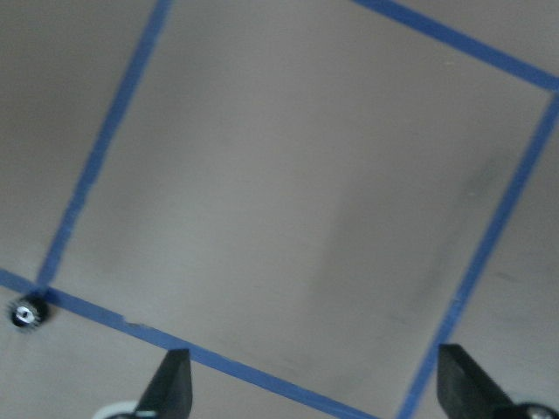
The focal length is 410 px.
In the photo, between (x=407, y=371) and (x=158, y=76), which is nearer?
(x=158, y=76)

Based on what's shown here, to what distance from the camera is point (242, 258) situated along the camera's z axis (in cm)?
25.5

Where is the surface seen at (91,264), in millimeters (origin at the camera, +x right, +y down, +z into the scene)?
(-119, 34, 255)

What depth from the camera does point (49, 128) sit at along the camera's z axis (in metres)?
0.246

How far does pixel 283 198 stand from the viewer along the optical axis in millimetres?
252

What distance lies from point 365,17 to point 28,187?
9.04 inches

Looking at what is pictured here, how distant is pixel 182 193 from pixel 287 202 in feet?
0.215

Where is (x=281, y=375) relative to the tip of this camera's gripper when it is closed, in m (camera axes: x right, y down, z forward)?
(-0.011, 0.050, 0.103)

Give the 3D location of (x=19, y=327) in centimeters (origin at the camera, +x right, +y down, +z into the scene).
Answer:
(-16.7, 7.5, 25.8)

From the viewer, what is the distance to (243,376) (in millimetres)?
263

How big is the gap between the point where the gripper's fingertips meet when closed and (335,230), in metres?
0.106

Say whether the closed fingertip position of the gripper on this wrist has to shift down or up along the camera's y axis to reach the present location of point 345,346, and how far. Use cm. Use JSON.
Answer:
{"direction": "down", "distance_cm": 3.0}

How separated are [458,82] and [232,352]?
0.219 m

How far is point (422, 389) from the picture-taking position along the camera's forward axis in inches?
10.46

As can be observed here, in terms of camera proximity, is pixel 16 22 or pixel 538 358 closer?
pixel 16 22

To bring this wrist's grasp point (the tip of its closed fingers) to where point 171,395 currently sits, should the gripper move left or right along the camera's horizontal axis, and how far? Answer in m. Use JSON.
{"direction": "left", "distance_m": 0.045}

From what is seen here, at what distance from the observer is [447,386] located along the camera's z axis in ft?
0.449

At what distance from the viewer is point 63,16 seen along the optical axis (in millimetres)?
240

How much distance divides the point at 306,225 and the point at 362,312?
2.62 inches

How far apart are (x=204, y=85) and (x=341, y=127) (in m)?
0.087

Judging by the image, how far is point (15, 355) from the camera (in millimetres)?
260

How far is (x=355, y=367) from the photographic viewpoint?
0.865 feet

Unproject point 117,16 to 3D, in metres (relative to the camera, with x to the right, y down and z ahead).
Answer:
(-0.097, -0.115, 0.240)

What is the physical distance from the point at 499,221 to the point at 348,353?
0.417 ft

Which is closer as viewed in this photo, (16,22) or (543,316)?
(16,22)
